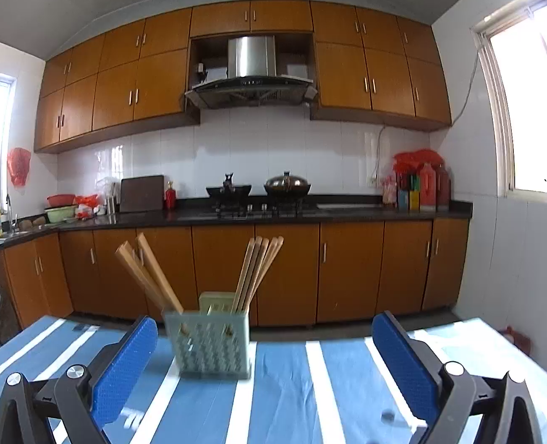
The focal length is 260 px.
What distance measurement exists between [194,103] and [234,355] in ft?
5.919

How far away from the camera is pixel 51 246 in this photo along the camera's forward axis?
1375 mm

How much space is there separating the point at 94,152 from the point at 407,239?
8.705 feet

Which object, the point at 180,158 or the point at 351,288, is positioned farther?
the point at 180,158

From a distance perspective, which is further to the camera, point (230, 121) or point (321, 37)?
point (230, 121)

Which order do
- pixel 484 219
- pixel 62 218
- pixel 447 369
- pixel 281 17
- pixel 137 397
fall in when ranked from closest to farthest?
pixel 447 369
pixel 137 397
pixel 484 219
pixel 281 17
pixel 62 218

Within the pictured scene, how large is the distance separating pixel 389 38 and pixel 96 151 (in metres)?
2.670

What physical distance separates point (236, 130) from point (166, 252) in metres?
1.073

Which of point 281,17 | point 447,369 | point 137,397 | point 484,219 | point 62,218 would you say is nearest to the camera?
point 447,369

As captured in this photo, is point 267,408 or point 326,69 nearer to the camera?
point 267,408

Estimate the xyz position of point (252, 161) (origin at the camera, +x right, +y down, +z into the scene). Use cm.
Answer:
(-16.0, -46.7, 197.0)

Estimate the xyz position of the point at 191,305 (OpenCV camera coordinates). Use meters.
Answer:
(-0.521, 0.528, 1.533)

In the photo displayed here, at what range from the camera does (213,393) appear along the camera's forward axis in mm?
340

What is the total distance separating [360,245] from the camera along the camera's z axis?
1.490 m

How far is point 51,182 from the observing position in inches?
73.07

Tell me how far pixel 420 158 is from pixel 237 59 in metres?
1.543

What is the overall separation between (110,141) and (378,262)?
7.765 feet

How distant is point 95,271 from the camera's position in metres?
1.491

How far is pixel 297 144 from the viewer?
6.420 ft

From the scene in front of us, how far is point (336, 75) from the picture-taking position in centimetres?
153.9

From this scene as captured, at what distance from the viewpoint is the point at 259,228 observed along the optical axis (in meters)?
1.469

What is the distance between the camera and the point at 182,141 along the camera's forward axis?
1.943 meters

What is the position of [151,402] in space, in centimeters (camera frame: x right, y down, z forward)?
(-19.0, 27.9, 29.8)
